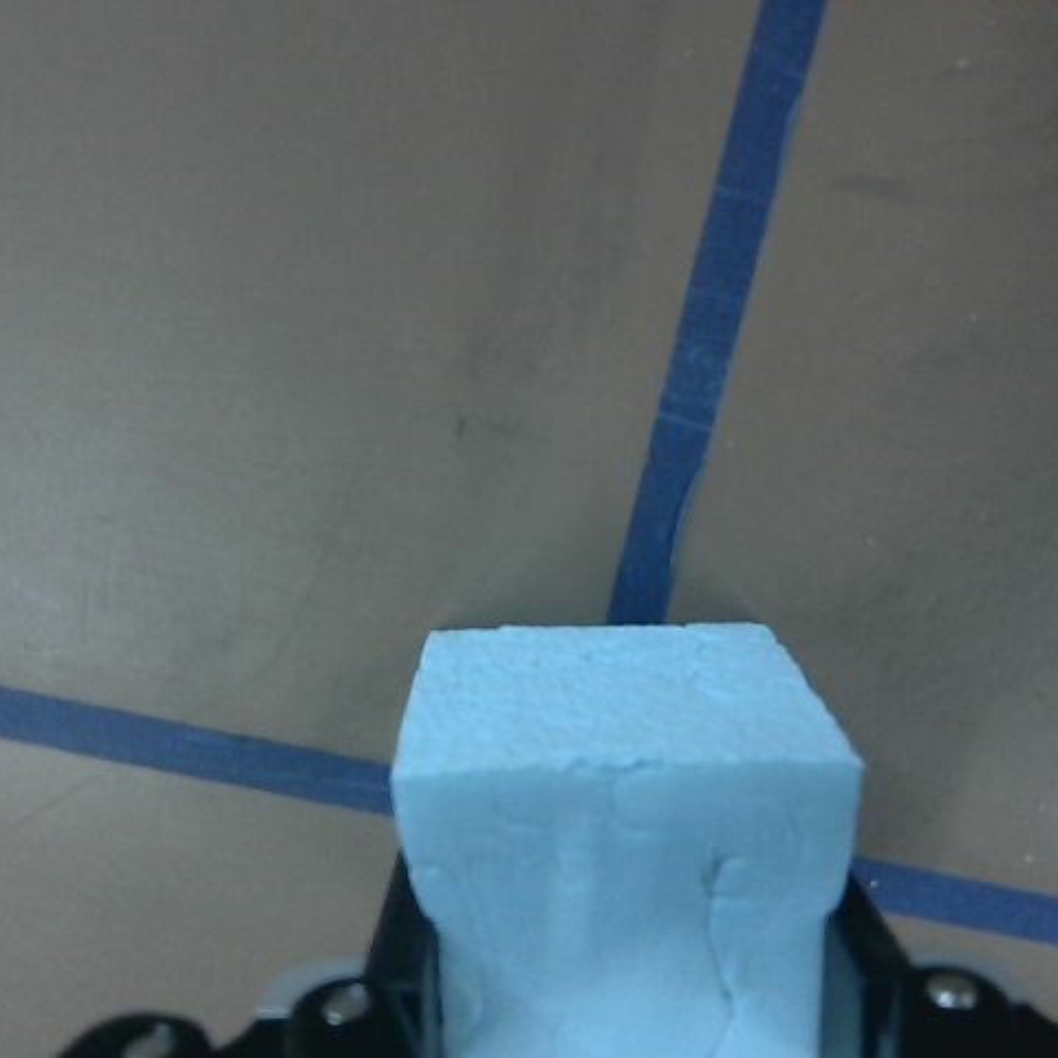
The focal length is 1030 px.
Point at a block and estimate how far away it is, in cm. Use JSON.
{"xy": [627, 803], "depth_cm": 12.3}
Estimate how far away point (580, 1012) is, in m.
0.109
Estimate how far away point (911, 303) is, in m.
0.167
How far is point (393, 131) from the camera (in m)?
0.160
